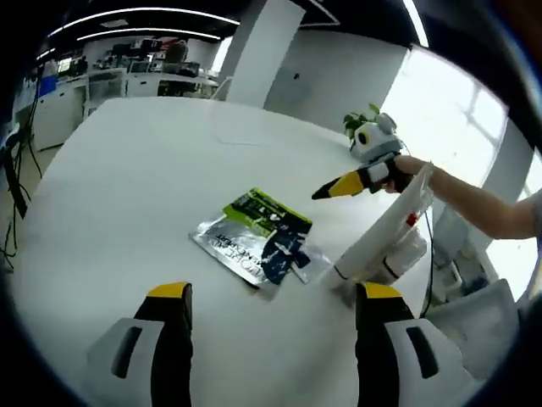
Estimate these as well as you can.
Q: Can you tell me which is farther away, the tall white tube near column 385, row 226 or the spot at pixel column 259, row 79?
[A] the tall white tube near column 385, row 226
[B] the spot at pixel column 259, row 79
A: [B] the spot at pixel column 259, row 79
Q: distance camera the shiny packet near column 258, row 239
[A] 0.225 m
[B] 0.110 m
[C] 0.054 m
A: [A] 0.225 m
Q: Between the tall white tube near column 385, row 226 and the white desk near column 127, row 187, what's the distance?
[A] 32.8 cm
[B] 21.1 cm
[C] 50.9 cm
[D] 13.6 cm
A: [A] 32.8 cm
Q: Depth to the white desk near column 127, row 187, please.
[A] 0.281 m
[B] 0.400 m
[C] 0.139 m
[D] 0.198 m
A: [D] 0.198 m
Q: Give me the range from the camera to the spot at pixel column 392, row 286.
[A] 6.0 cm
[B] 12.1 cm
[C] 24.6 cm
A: [C] 24.6 cm
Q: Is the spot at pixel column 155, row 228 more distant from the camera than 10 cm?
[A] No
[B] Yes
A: [B] Yes
